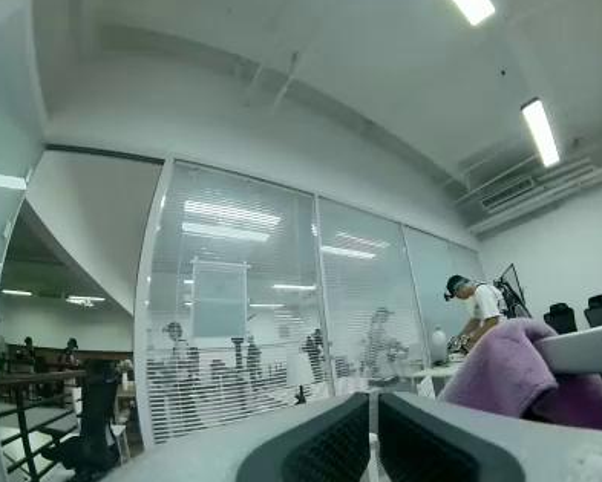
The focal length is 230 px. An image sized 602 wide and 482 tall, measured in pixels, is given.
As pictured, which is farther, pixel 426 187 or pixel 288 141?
pixel 426 187

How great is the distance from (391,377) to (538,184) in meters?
3.469

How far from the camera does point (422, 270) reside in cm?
222.2

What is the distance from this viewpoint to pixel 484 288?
135.5cm

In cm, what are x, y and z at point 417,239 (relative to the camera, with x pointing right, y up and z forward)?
(128.9, 5.0, 238.1)

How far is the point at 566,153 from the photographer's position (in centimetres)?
189.9

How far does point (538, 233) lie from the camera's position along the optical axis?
2.403m

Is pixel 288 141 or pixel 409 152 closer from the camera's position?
pixel 288 141

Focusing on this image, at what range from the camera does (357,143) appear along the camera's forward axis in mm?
2524

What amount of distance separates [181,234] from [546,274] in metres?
4.348

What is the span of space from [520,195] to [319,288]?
11.095 feet

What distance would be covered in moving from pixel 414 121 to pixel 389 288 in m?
1.893

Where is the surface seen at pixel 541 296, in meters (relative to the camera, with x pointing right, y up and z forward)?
(3.501, -0.695, 2.146)

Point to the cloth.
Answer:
[516, 372]

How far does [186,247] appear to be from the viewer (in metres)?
1.355

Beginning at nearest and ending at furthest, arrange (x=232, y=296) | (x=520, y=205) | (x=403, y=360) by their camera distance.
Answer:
(x=232, y=296), (x=403, y=360), (x=520, y=205)

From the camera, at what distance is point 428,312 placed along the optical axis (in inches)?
79.65

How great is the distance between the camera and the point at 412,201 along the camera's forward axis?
2.639 m
